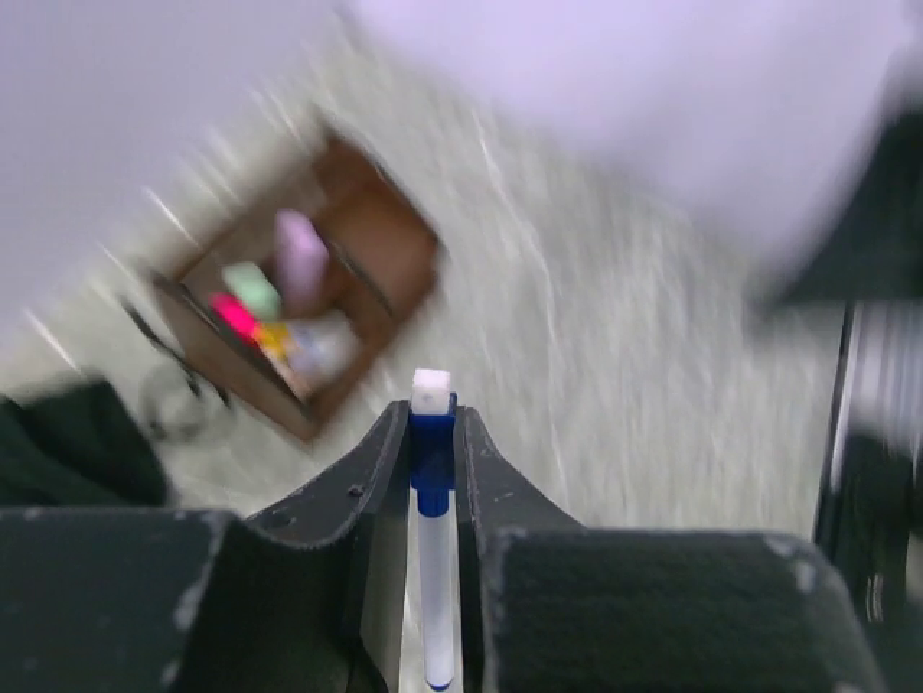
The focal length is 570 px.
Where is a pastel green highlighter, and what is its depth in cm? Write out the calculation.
Pixel: (245, 280)
Edge pixels: (231, 266), (279, 314)
Span in the image = sqrt((279 - 231)**2 + (314 - 266)**2) = 68 px
True span ~ 4.6 cm
Depth = focal length * true span / span in the image = 570 * 4.6 / 68 = 38.6 cm
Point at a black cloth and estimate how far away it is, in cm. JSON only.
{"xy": [75, 448], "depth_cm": 40.8}
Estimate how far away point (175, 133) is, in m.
0.525
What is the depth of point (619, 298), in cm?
60.0
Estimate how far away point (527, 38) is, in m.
0.626
